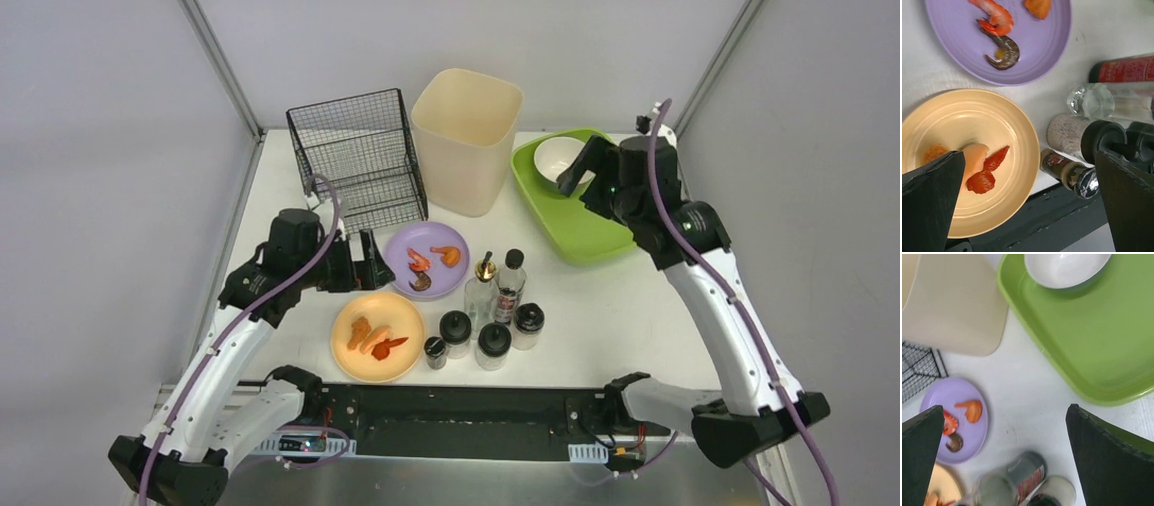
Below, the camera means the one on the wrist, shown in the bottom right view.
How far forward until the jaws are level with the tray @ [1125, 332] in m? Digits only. 0.242
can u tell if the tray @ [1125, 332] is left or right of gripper right
